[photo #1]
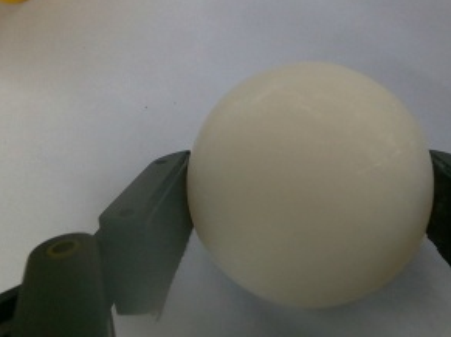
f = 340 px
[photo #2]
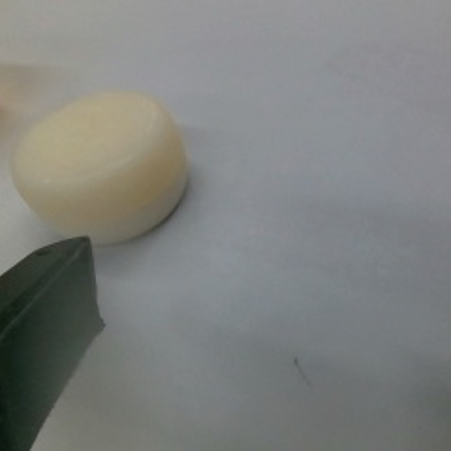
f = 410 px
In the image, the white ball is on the left.
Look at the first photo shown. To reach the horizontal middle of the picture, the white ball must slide left.
